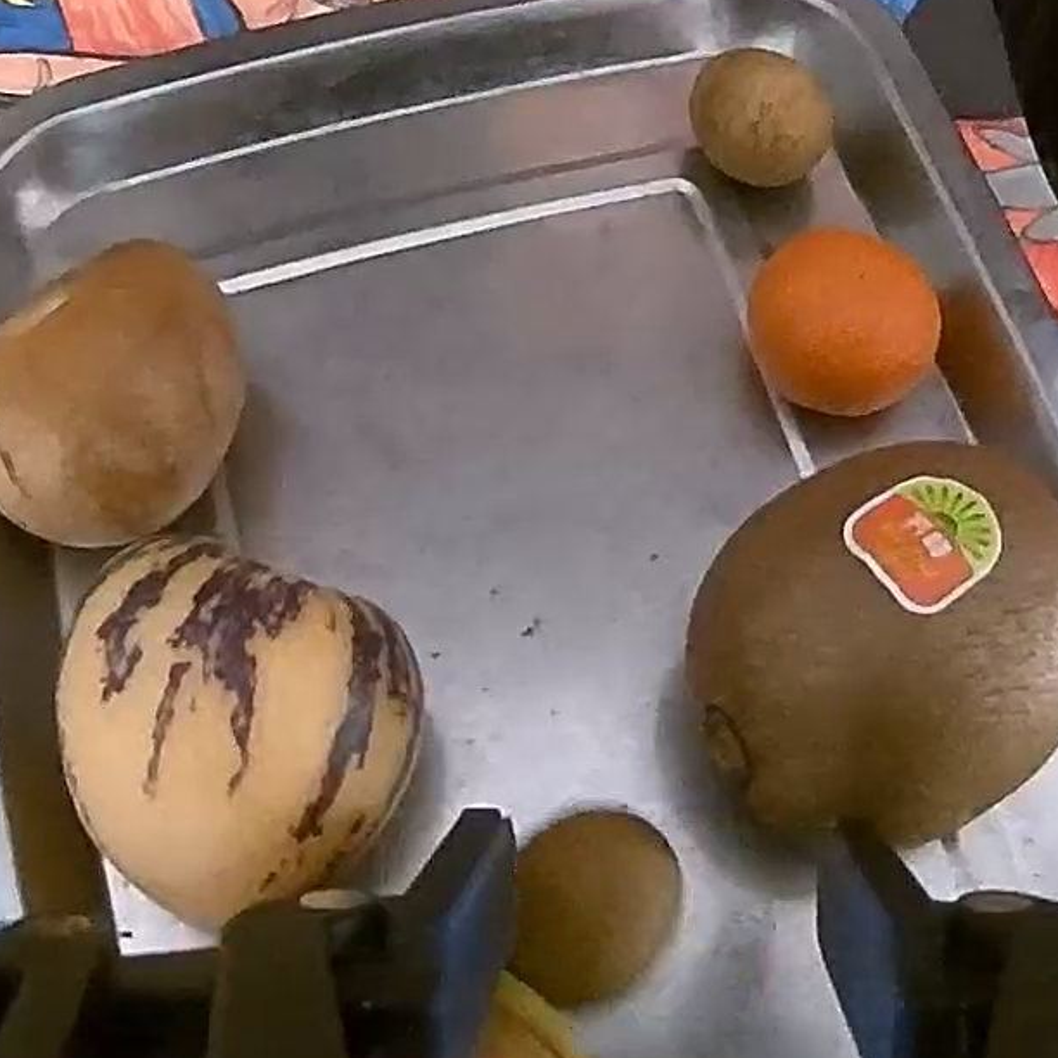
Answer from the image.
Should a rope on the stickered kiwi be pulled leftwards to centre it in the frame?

Yes

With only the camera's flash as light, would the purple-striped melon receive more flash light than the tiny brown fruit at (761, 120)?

Yes

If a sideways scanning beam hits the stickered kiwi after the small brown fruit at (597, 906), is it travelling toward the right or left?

Right

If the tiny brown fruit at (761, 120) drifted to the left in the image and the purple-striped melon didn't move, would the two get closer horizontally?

Yes

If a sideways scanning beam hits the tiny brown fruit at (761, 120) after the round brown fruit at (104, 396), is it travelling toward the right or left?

Right

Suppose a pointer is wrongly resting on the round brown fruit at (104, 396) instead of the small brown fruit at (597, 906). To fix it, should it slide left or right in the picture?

Right

